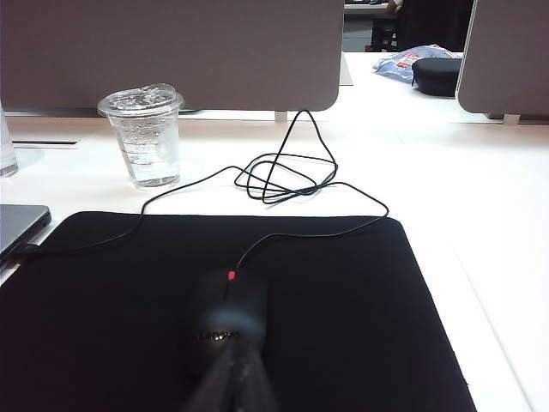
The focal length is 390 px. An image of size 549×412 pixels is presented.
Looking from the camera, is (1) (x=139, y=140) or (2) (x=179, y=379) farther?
(1) (x=139, y=140)

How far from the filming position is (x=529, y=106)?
26.06 inches

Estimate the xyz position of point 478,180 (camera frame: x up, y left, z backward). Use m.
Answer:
(0.031, -0.254, -0.500)

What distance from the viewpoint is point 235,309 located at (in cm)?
26.4

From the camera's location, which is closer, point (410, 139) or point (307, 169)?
point (307, 169)

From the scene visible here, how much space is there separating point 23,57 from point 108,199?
413 millimetres

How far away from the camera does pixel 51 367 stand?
10.36 inches

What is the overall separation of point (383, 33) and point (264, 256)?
3489 mm

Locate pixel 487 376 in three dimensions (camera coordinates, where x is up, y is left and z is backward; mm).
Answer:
(-112, -136, -256)

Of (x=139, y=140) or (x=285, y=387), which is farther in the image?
(x=139, y=140)

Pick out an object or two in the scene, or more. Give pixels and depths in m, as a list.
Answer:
- mouse [225, 313]: 0.260 m
- mat [343, 292]: 0.322 m

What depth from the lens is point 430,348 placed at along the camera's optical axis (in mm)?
273

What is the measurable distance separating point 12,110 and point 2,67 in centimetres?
9.8

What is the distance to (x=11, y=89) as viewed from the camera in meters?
0.724

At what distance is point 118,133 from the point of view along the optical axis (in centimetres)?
45.1

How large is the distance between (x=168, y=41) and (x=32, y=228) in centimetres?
39.9

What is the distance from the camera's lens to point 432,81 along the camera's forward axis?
84.2 cm

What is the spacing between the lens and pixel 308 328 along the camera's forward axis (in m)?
0.289
